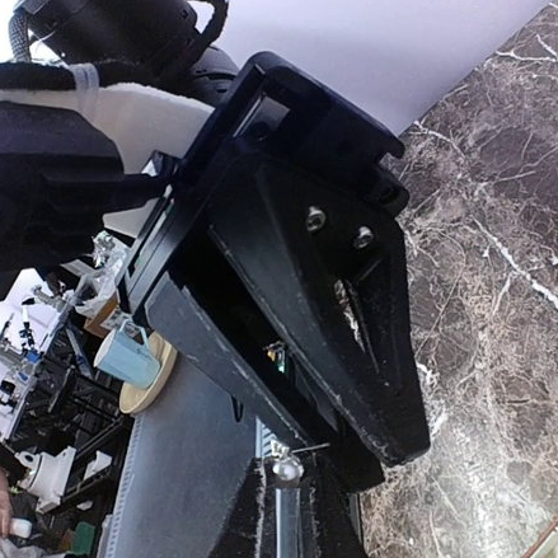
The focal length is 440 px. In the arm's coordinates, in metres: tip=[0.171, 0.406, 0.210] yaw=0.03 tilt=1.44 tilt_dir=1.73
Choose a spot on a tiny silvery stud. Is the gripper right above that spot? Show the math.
Tiny silvery stud: at (287, 462)
Where the gripper would land: (534, 546)
Gap right in the picture ≈ 0.008 m (as if seen from straight overhead; perspective puts the point's pixel left of the landing spot)
Gap up in the picture ≈ -0.001 m
Picture right, in the arm's axes = (cos(yaw), sin(yaw)) = (cos(0.03), sin(0.03)) = (1.000, 0.030)
Picture up, in the arm's axes = (-sin(yaw), cos(yaw)) = (-0.030, 1.000)
Move = gap right * picture right + gap up * picture up = 0.008 * (1.000, 0.030) + (-0.001) * (-0.030, 1.000) = (0.008, -0.001) m
Target = tip + move = (0.171, 0.406) + (0.008, -0.001) = (0.179, 0.405) m
Length of the move = sqrt(0.008^2 + (-0.001)^2) = 0.008 m
Lined up (within 0.02 m)? 0.008 < 0.02, so yes
